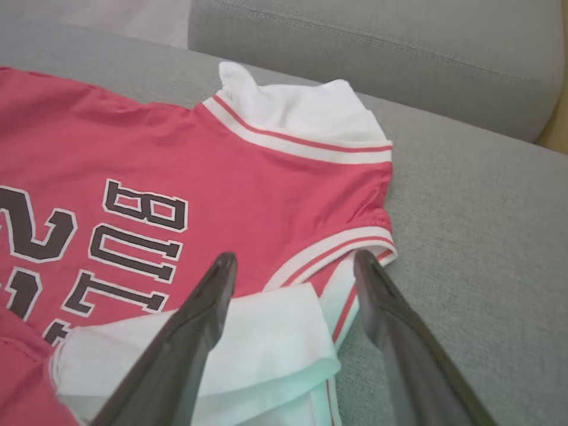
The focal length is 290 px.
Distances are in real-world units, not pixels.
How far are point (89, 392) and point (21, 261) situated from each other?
0.127m

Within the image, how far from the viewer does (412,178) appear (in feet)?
0.776

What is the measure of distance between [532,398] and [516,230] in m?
0.117

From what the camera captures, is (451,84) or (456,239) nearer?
(456,239)

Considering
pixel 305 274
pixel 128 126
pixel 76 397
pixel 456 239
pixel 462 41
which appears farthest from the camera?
pixel 462 41

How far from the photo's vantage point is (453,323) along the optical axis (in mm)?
176

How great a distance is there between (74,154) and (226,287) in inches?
8.44

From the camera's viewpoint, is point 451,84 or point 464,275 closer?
point 464,275

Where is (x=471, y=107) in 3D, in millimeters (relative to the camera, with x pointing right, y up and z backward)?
(259, 145, -405)

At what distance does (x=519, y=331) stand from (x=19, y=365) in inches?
11.41

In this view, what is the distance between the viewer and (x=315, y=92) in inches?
10.47

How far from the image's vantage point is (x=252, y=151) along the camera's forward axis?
9.40 inches

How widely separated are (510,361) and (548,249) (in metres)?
0.095

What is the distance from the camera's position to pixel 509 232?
212mm

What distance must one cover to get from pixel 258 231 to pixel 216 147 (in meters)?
0.086

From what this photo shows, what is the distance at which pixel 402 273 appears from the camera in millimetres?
192

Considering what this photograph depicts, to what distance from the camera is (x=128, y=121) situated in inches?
9.86

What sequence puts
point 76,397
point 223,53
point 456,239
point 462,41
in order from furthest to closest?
1. point 223,53
2. point 462,41
3. point 456,239
4. point 76,397

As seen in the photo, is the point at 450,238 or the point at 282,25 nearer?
the point at 450,238

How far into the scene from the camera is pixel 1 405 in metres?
0.133

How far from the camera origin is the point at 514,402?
154mm

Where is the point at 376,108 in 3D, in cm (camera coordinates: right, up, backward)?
(9.0, 10.2, -29.1)

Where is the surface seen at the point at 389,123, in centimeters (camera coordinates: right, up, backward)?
(9.8, 8.3, -27.8)
